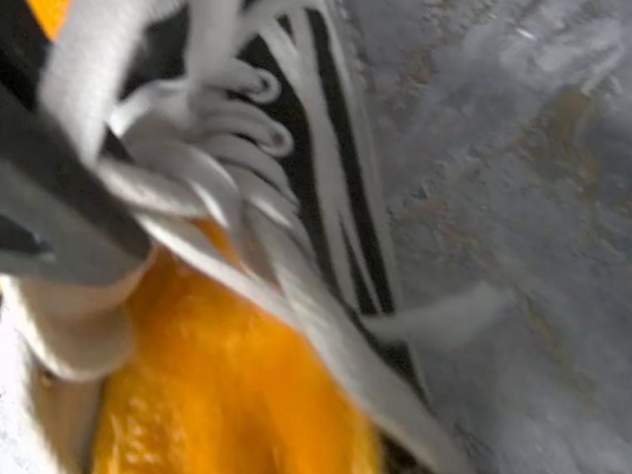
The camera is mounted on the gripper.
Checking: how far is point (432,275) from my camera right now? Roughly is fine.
roughly 21 centimeters

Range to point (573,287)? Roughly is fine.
roughly 20 centimeters

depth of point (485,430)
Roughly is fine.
roughly 20 centimeters

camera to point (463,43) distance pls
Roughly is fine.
roughly 21 centimeters

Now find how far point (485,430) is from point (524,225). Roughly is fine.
roughly 6 centimeters

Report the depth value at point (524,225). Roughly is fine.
roughly 20 centimeters

